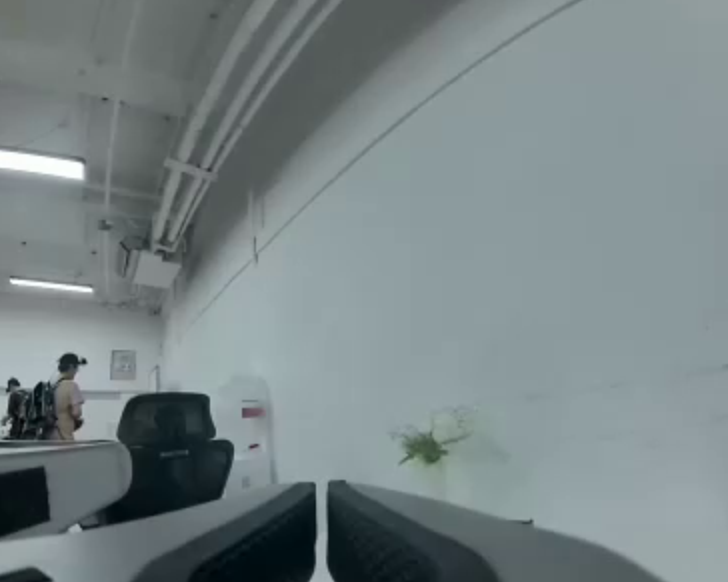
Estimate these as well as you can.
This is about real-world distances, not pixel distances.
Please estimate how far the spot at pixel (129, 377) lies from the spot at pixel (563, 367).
The distance is about 594 cm.

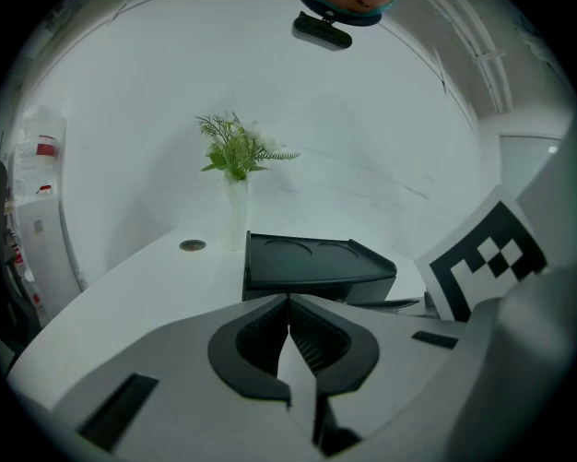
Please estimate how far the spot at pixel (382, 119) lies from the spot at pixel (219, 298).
The distance is about 75 cm.

